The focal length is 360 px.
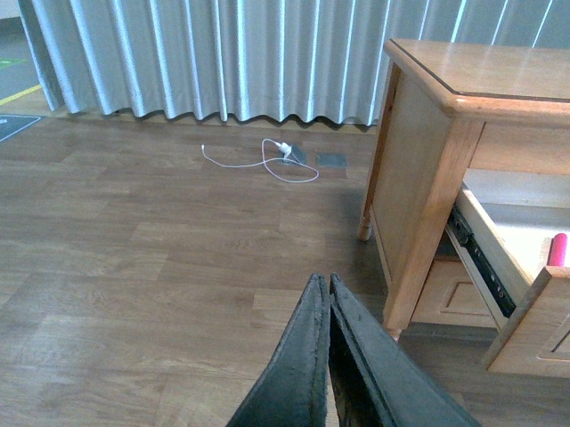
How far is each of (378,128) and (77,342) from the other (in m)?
0.78

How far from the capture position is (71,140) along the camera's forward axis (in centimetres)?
145.0

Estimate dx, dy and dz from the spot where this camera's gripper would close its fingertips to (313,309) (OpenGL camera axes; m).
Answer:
(-0.004, -0.002, 0.021)

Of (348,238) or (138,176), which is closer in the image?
(348,238)

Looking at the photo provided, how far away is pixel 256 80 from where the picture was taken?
158.8 cm

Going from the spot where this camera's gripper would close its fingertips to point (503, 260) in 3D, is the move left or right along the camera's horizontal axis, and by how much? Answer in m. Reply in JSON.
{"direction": "right", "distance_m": 0.221}

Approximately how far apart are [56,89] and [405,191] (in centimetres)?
173.4

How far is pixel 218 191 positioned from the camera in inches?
46.57

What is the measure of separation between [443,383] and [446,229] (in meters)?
0.33

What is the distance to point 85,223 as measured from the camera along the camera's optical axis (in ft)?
3.31

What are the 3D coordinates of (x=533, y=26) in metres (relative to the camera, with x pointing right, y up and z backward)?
(0.952, 0.739, -1.353)

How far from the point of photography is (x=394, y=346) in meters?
0.07

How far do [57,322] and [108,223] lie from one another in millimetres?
346

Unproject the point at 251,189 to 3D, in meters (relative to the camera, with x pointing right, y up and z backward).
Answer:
(-0.112, 0.097, -1.198)

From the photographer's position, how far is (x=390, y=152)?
732mm

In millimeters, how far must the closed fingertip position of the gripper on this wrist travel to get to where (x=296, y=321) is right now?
27

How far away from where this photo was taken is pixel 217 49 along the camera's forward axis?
145.8 centimetres

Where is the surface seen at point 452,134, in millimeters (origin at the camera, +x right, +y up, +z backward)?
(198, 99, -416)

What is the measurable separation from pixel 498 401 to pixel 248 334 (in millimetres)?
475

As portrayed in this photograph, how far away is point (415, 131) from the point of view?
0.55 metres

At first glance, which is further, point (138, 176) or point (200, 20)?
point (200, 20)

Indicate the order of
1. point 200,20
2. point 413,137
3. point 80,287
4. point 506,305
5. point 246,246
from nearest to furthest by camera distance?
point 506,305 < point 413,137 < point 80,287 < point 246,246 < point 200,20

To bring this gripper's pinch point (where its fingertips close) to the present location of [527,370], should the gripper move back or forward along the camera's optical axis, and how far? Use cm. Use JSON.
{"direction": "forward", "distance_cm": 26.4}

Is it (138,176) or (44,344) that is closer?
(44,344)

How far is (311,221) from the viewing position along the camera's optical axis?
3.495ft

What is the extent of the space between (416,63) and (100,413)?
0.75 m

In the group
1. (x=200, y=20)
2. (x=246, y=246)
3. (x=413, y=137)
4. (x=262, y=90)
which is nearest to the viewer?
(x=413, y=137)
